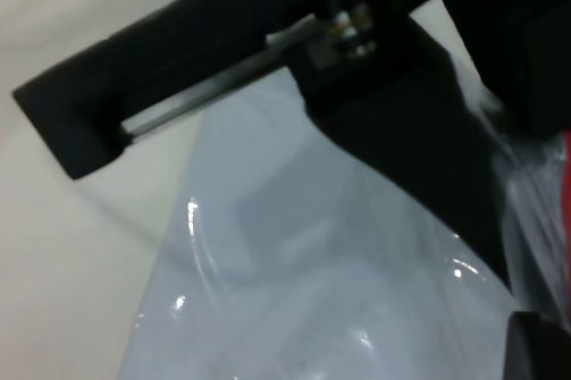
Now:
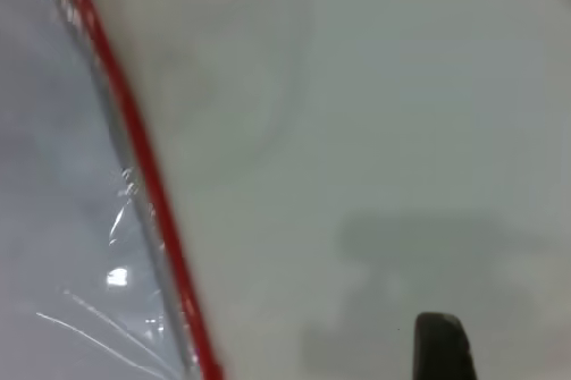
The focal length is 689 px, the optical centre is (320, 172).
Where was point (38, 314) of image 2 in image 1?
out of view
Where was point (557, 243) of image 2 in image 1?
out of view
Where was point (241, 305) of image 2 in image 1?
out of view
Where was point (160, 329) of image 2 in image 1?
out of view
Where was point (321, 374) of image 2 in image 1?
out of view
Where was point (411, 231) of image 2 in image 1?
out of view
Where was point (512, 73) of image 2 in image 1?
out of view
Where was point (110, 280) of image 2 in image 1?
out of view
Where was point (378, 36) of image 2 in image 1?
out of view
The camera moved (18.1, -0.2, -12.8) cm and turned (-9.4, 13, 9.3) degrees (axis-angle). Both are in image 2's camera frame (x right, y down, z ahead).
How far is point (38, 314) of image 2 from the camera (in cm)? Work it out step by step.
Same point in image 1: out of view, so can't triangulate
Depth by eye ≈ 40.2 cm
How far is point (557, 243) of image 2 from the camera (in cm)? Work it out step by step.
Same point in image 1: out of view, so can't triangulate
Depth by eye ≈ 42.3 cm
